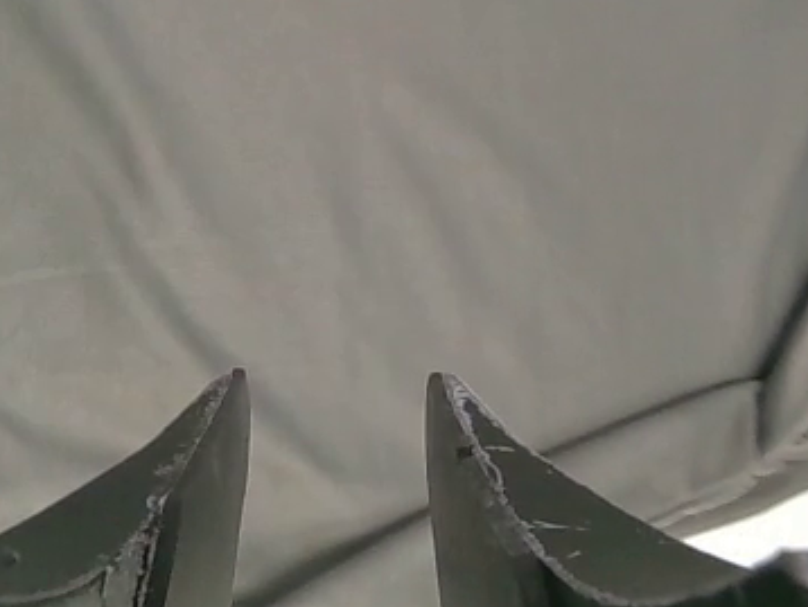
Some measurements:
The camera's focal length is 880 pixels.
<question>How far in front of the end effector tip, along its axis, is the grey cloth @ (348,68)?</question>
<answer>about 0.195 metres</answer>
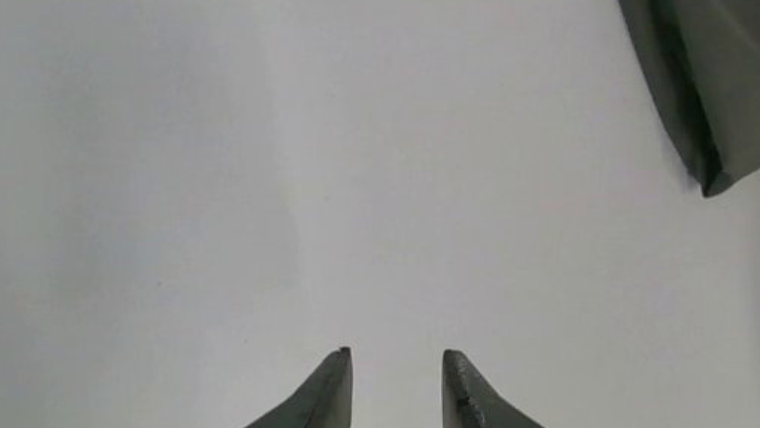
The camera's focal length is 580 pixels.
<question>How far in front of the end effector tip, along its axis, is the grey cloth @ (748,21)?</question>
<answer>about 0.303 metres</answer>
